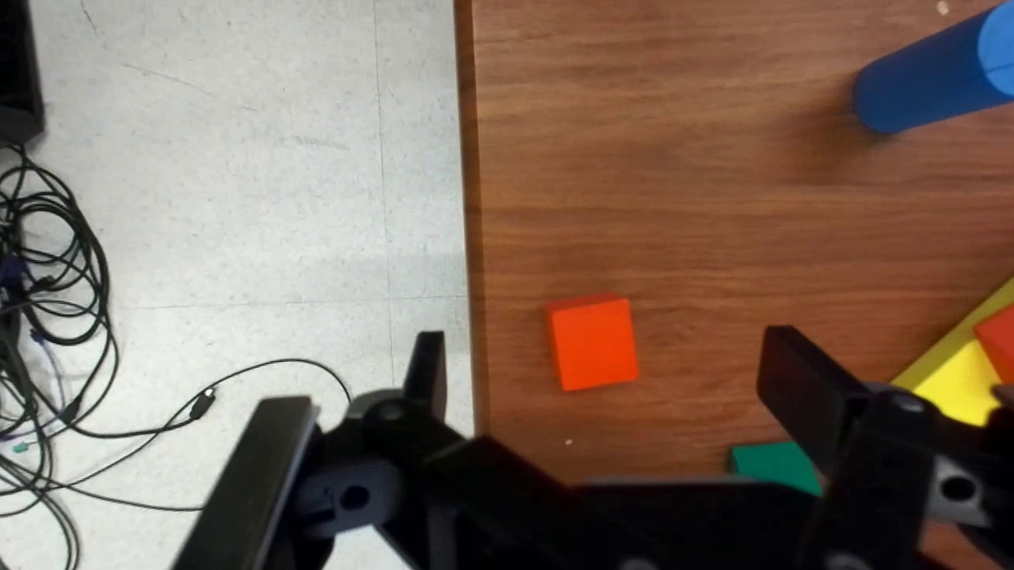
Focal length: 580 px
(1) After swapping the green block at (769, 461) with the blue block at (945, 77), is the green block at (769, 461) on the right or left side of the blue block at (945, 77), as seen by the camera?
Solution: Right
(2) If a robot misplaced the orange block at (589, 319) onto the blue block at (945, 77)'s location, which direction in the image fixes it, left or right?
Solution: Left
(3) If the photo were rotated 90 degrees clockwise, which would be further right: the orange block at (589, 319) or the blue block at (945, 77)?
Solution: The blue block
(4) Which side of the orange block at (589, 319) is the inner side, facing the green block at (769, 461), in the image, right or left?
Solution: Right
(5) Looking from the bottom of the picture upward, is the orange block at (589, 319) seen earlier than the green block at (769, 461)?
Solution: No
